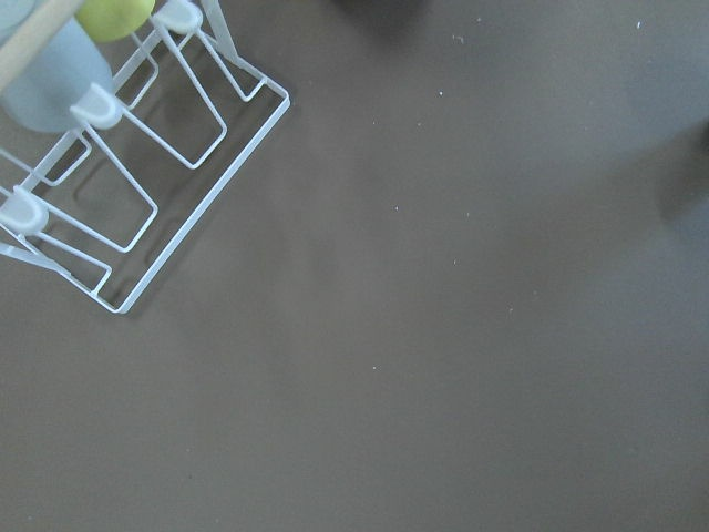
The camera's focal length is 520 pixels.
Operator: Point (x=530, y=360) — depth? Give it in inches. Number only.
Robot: 16.9
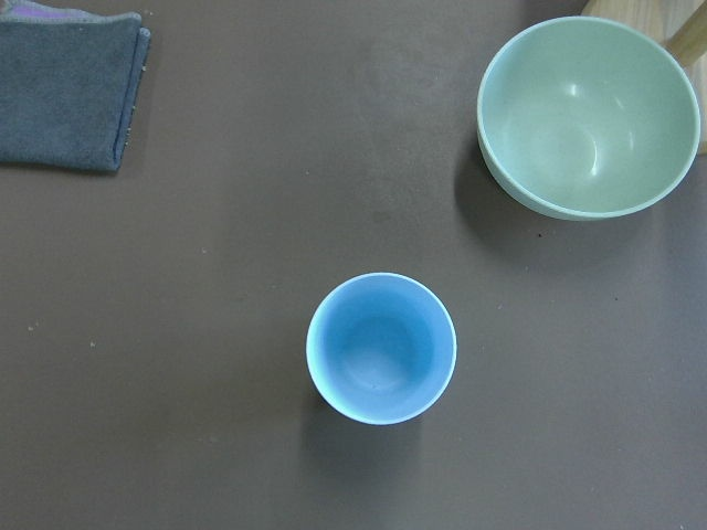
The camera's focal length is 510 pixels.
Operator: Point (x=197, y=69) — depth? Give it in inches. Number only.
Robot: 15.5
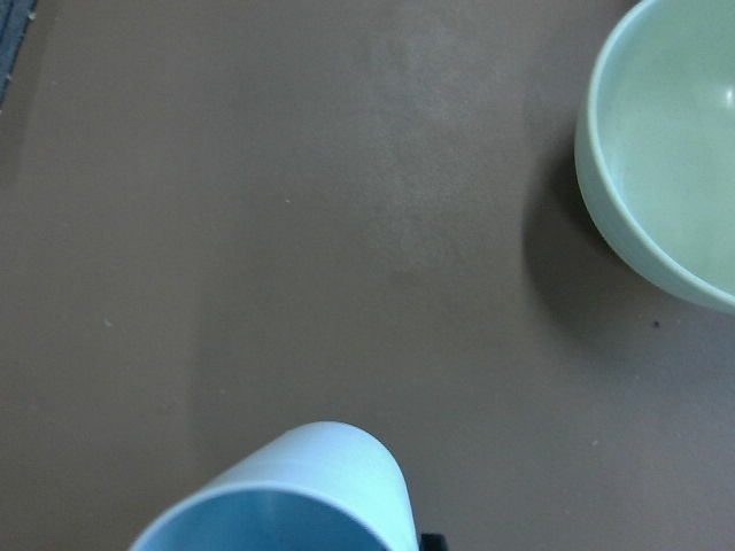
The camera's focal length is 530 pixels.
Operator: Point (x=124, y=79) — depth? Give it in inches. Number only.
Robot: 9.8
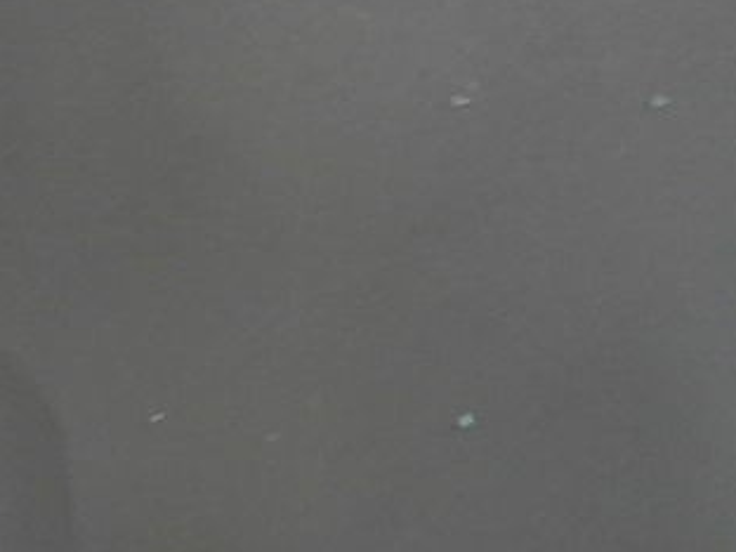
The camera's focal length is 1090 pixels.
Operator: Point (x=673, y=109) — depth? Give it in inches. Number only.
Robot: 10.5
